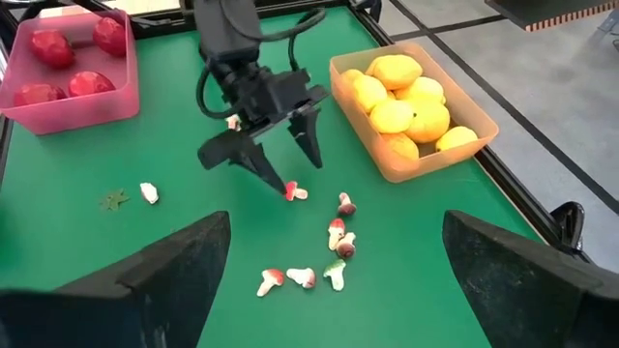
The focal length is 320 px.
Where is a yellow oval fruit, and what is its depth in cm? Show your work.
Location: (392, 111)
Edges: (369, 116), (412, 116)
Apparent span = 412 - 369 = 43 px
True span: about 6.2 cm
Distance from the camera = focal length * true span / apparent span = 320 * 6.2 / 43 = 46.1 cm
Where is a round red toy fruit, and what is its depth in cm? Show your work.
Location: (108, 34)
Edges: (104, 51), (118, 24)
Apparent span = sqrt((118 - 104)^2 + (51 - 24)^2) = 30 px
True span: about 6.0 cm
Distance from the camera = focal length * true span / apparent span = 320 * 6.0 / 30 = 64.0 cm
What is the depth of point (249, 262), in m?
0.415
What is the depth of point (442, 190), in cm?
49.3
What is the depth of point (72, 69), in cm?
62.1
